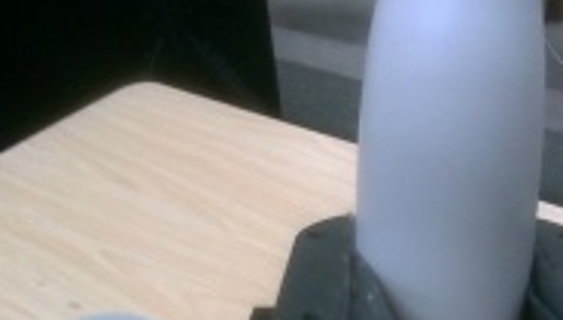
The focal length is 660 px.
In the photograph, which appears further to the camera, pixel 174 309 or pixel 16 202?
pixel 16 202

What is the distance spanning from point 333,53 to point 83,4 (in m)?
0.89

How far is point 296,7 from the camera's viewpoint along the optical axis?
224.3 cm

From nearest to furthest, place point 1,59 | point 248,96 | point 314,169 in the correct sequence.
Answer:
point 314,169, point 1,59, point 248,96

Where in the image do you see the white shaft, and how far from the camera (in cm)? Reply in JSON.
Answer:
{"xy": [448, 211], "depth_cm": 7.8}

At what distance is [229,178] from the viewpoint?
452mm

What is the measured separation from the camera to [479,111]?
76 mm

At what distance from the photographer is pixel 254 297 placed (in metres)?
0.35

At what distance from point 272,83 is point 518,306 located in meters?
1.38

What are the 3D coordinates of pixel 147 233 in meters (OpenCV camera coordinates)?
(-0.080, 0.045, 0.416)

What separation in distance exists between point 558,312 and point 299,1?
2280 millimetres

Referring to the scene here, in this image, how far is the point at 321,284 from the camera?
7.9 centimetres

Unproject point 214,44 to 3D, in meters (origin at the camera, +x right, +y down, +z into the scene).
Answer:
(-0.125, -0.225, 1.363)

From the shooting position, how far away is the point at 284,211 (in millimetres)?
412

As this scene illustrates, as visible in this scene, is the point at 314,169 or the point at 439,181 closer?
the point at 439,181

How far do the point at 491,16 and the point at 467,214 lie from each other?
0.02 meters

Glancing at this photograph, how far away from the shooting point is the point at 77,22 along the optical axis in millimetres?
1190

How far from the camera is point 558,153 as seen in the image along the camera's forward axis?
4.948 ft
